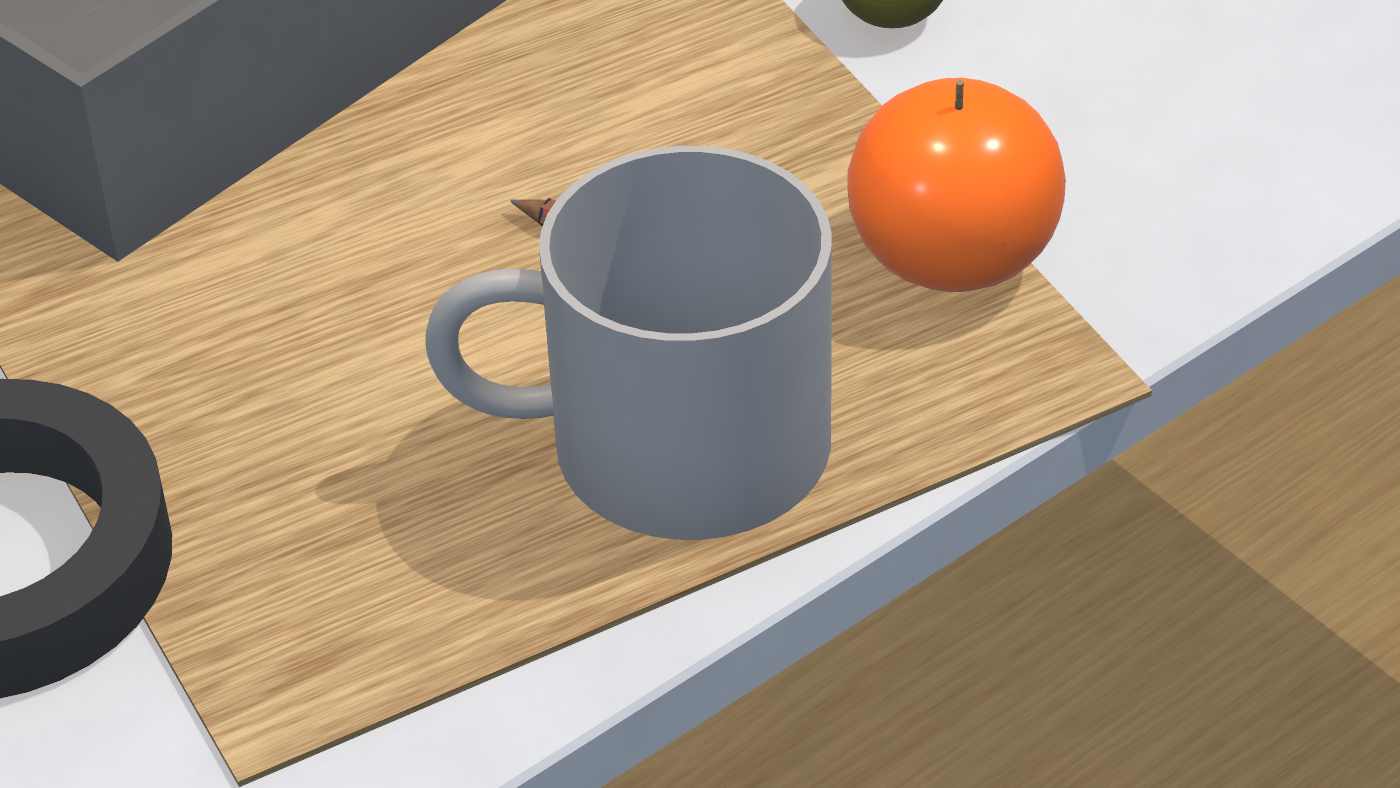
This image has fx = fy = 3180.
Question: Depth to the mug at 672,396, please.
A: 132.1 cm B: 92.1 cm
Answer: B

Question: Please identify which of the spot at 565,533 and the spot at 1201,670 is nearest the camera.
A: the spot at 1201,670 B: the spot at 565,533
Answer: B

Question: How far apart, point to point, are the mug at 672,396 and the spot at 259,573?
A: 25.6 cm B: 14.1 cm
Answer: B

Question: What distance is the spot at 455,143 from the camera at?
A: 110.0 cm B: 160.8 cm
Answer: A

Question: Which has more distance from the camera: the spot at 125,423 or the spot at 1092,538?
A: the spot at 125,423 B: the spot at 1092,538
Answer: B

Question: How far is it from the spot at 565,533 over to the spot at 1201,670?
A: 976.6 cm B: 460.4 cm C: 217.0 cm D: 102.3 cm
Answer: D

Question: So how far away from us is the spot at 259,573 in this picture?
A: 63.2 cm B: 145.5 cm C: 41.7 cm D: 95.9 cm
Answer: D

